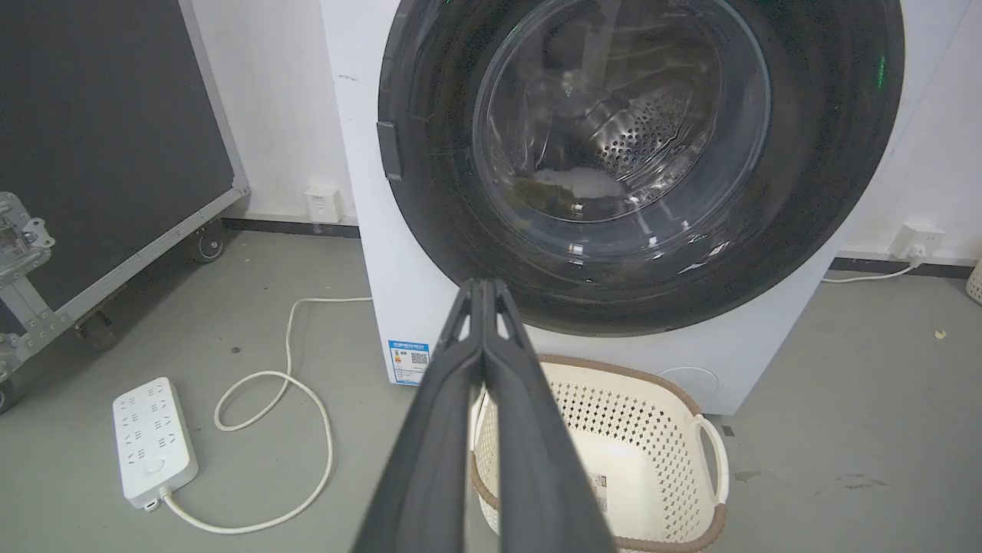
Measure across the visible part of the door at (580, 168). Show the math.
Real span ~ 48.6 cm
Edge pixels: (384, 168), (875, 168)
Span in the image = 875 - 384 = 491 px
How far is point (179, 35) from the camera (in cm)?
83.4
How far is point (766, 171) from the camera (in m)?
0.374
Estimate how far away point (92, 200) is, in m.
0.691
